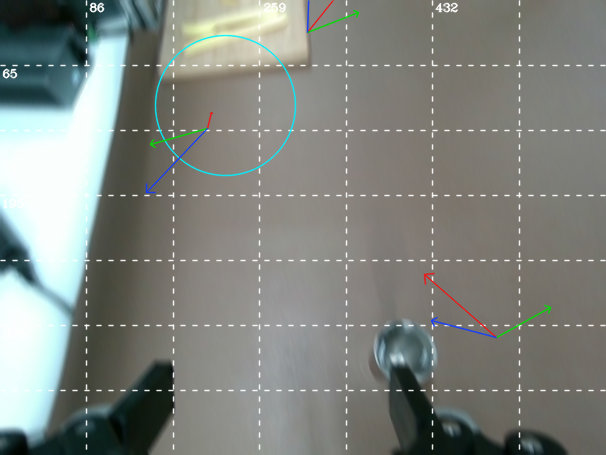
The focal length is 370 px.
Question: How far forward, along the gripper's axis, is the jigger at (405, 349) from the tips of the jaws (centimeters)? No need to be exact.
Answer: 22 centimetres.

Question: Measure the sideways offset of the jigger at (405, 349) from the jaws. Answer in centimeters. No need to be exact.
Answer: 12 centimetres to the right.

